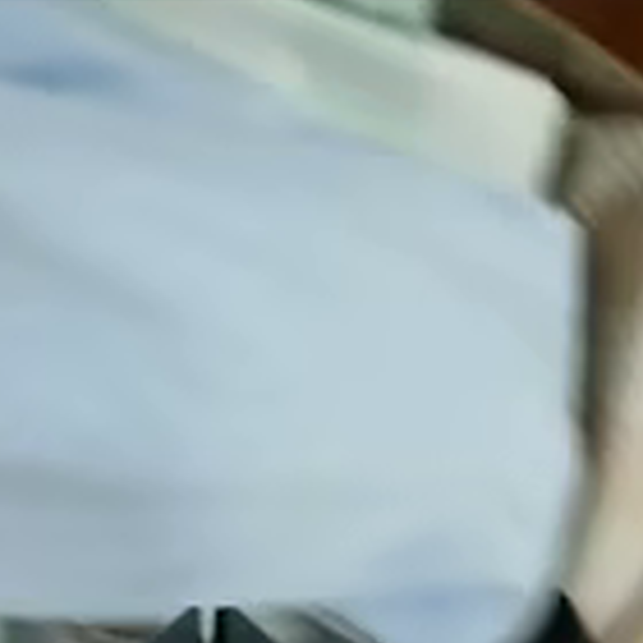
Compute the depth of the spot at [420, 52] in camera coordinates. 15.1 inches
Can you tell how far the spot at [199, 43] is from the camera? 14.2 inches
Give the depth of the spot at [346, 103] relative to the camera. 14.9 inches
